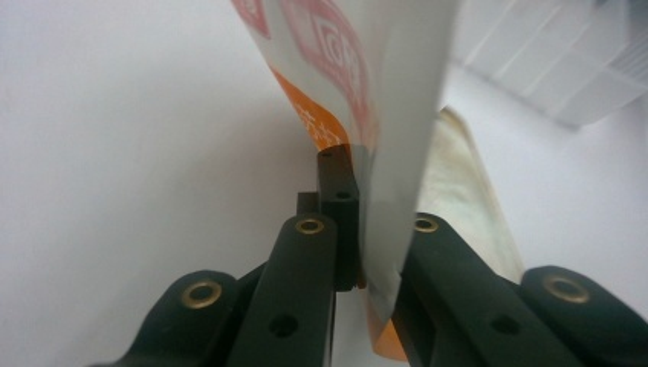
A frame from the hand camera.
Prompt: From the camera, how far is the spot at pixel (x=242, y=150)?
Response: 17.7 cm

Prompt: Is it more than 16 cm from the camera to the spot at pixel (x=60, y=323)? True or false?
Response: false

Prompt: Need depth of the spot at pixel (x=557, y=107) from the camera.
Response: 25.9 cm

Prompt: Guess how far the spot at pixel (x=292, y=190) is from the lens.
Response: 17.1 cm

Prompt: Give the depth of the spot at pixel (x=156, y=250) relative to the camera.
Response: 13.8 cm

